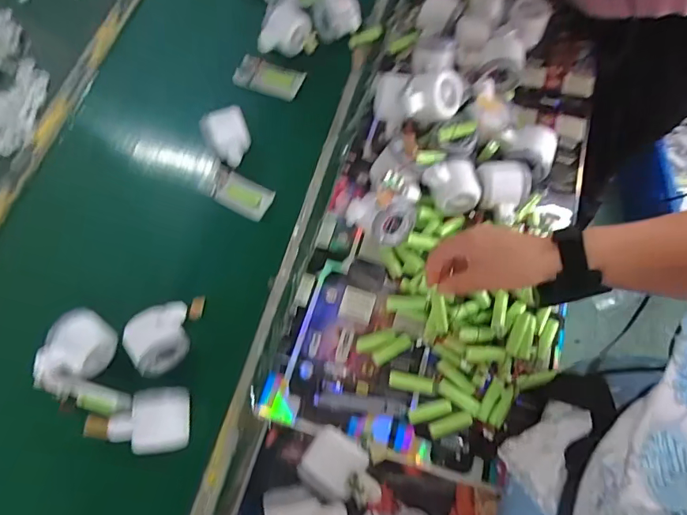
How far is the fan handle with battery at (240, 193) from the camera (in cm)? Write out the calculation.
Opposite edges: (217, 175), (272, 203)
Physical span ≈ 8.4 cm
Span in the image = √((272 − 217)² + (203 − 175)²) = 62 px
Focal length ≈ 460 px
Distance = focal length × physical span / span in the image = 460 × 8.4 / 62 = 62.3 cm
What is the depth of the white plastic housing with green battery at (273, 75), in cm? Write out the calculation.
Opposite edges: (236, 67), (300, 88)
Physical span ≈ 10.3 cm
Span in the image = √((300 − 236)² + (88 − 67)²) = 67 px
Distance = focal length × physical span / span in the image = 460 × 10.3 / 67 = 70.7 cm
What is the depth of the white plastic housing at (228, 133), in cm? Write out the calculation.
Opposite edges: (216, 110), (236, 167)
Physical span ≈ 8.6 cm
Span in the image = √((236 − 216)² + (167 − 110)²) = 60 px
Distance = focal length × physical span / span in the image = 460 × 8.6 / 60 = 65.9 cm
